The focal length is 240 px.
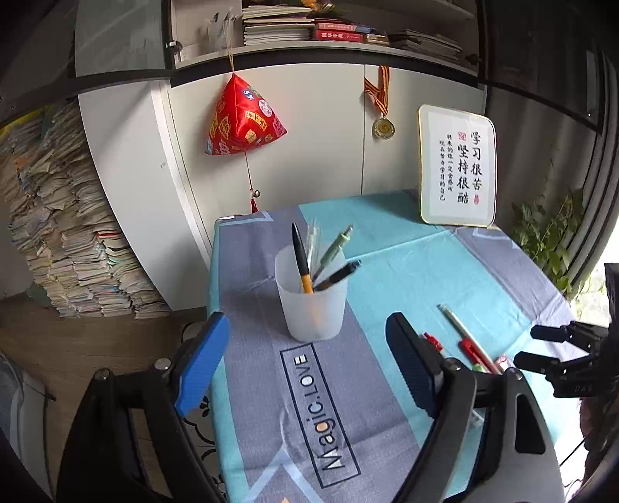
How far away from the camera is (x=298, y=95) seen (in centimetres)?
51.2

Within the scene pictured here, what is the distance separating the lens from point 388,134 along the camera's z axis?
614 mm

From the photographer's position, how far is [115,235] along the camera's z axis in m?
0.648

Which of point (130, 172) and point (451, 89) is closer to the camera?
point (130, 172)

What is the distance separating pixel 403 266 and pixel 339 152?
43.6 cm

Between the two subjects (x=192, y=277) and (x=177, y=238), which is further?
(x=192, y=277)

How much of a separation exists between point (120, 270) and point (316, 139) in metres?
0.879

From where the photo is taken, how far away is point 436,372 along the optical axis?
6.6 cm

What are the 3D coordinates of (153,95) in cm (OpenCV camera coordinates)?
(-36.5, -36.4, 36.6)

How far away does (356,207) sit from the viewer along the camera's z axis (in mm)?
473

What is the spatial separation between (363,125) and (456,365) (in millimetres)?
677

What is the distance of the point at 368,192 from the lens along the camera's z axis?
0.754 m

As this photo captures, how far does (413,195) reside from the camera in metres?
0.509

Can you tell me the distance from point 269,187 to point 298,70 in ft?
1.134

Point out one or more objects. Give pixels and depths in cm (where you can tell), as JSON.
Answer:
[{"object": "pale green pen", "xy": [333, 248], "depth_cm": 22.7}, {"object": "red pyramid ornament", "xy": [244, 120], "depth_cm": 39.9}, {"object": "translucent cup", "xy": [312, 306], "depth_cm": 21.0}, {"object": "clear pen", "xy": [312, 240]}]

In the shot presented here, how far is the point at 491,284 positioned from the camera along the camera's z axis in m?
0.299

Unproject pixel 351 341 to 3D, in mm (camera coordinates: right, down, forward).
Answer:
(47, 103, 258)
